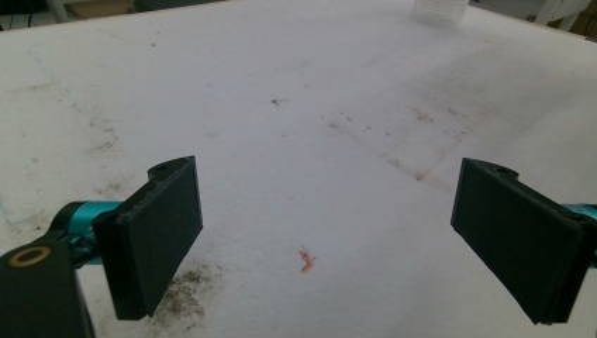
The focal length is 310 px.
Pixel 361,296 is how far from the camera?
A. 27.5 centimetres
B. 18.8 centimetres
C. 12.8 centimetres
C
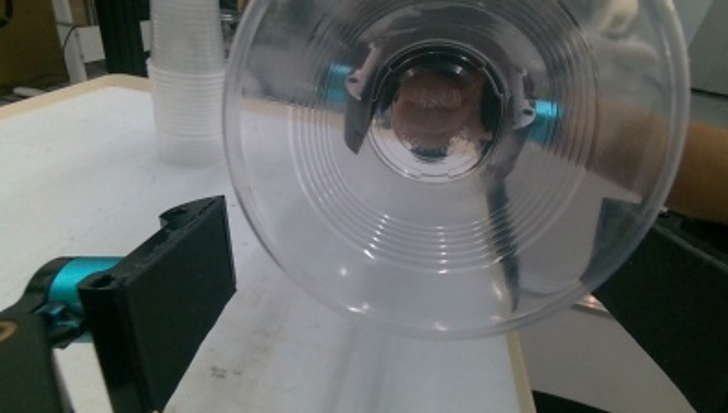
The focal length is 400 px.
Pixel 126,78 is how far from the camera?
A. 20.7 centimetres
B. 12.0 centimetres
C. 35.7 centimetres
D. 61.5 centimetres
D
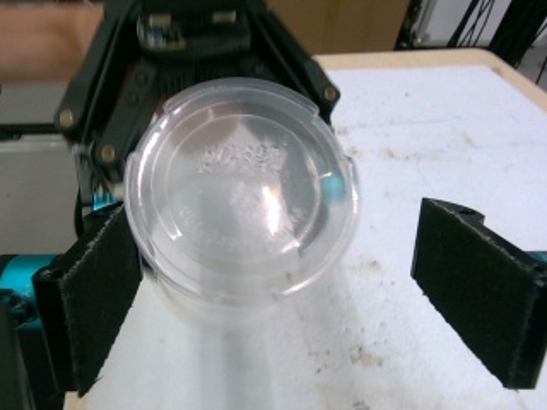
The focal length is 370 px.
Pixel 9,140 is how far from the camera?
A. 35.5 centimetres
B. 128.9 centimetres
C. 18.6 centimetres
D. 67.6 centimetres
B
